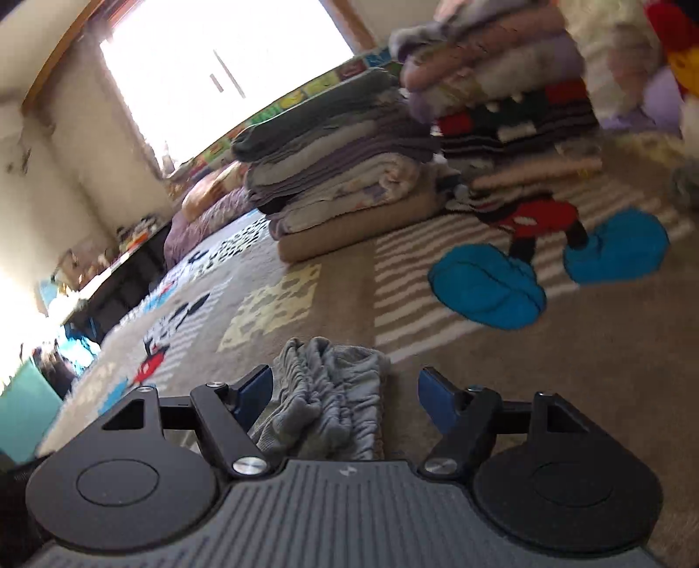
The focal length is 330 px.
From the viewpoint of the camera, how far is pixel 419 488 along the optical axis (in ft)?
0.16

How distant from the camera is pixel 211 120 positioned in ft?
5.38

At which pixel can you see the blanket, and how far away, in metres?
[480, 372], 0.182 metres

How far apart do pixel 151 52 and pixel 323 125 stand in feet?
6.65

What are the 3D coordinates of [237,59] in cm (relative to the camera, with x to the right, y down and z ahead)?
(-64.1, -139.0, 147.1)

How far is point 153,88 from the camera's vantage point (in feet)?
4.88

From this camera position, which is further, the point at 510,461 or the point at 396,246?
the point at 396,246

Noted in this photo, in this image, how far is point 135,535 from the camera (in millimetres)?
32

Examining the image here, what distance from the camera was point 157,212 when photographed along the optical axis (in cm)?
193.1

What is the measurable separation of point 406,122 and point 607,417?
38.6 cm

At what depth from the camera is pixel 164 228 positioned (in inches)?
74.36

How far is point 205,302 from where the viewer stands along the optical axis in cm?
57.9

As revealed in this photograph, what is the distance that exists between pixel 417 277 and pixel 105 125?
2410 mm

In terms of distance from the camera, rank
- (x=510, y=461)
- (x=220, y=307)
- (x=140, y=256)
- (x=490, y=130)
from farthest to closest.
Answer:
(x=140, y=256), (x=220, y=307), (x=490, y=130), (x=510, y=461)

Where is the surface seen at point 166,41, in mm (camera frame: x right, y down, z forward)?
(-1124, -1589, 1335)

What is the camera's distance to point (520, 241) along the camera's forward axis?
0.26 m

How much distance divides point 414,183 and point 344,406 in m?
0.31

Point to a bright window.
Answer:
(218,74)

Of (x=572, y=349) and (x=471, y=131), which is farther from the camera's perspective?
(x=471, y=131)
